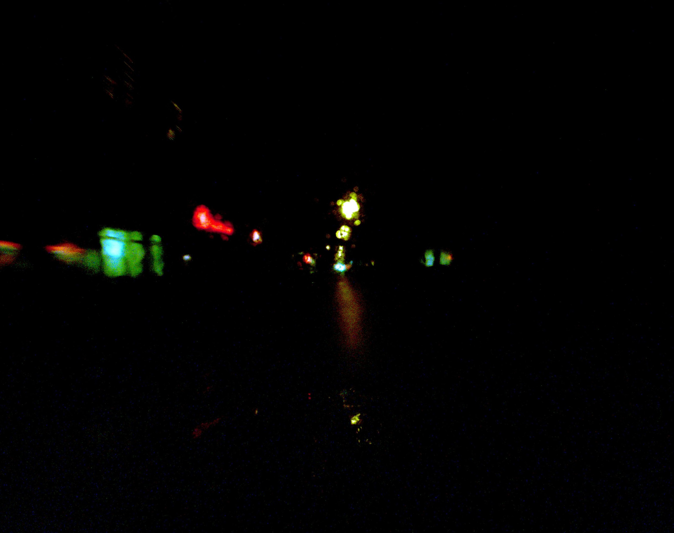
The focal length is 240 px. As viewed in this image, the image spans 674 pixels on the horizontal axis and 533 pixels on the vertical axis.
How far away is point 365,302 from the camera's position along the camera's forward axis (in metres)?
9.98

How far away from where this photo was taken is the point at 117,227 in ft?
31.2

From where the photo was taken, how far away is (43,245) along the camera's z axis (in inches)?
226

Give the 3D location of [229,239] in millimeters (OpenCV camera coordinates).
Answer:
(-7083, -1949, 15398)

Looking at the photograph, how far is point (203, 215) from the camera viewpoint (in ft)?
40.4

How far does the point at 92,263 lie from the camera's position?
885 cm

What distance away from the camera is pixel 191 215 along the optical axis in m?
11.6

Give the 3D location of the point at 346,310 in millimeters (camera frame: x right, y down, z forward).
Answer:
(286, 1506, 8552)

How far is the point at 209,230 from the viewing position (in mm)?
13116

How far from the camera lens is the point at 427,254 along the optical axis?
24.9 meters

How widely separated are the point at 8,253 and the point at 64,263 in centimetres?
124

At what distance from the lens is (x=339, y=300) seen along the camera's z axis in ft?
35.7

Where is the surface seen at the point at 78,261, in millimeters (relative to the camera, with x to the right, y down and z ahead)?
(-9164, -280, 8354)

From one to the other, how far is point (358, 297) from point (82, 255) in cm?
1095
